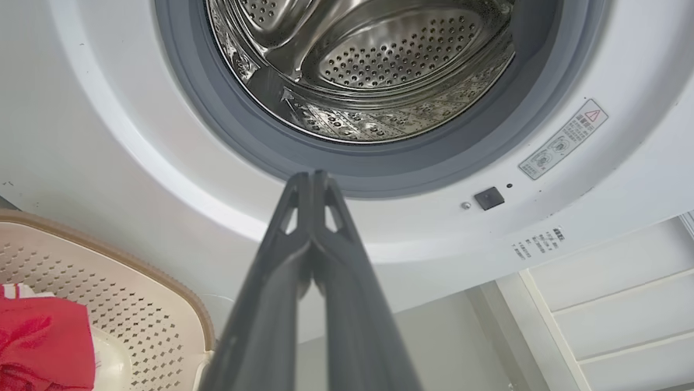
(1) Guess how far point <120, 93> is from the lens.
Solution: 33.8 cm
(2) What's the z-distance of point <155, 235> from the camera?
Solution: 43.7 cm
(3) What's the camera depth reading for point <625, 99>?
Solution: 31.1 cm
